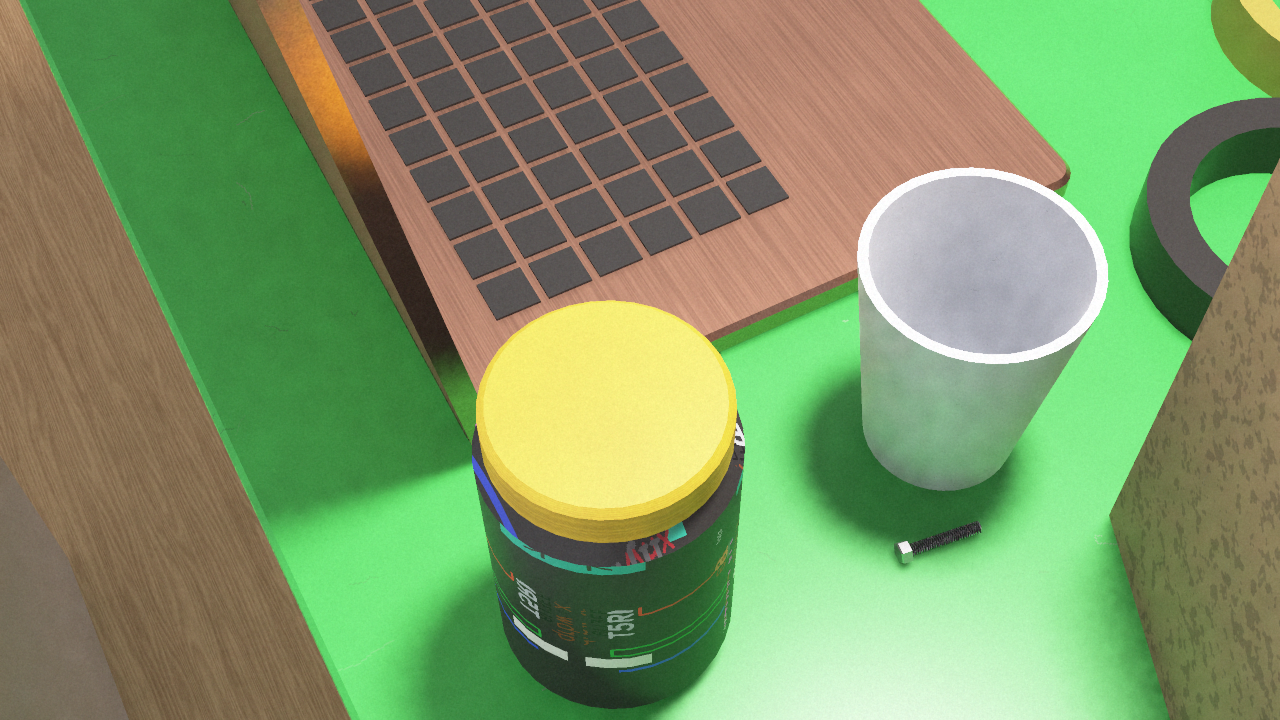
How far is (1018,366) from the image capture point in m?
0.421

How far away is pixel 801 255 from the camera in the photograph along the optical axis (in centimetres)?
53.3

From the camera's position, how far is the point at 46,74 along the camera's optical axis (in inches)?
74.43

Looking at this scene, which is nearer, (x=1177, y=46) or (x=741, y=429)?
(x=741, y=429)

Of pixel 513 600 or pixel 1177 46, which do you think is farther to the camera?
pixel 1177 46

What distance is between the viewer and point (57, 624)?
1.252 m

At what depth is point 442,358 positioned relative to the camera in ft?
1.478

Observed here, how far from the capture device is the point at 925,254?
0.477 meters

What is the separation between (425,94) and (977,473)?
9.49 inches

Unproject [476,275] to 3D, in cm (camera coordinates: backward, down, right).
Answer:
(-52.8, -2.8, -5.4)

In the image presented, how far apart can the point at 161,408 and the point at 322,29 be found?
1101 millimetres

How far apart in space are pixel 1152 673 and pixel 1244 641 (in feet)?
0.220

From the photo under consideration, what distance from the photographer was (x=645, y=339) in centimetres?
39.0

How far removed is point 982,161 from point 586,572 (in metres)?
0.251

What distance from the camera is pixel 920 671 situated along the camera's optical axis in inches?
18.13

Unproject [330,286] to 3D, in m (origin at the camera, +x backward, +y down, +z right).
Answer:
(-0.543, -0.025, -0.106)

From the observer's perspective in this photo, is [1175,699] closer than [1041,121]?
Yes
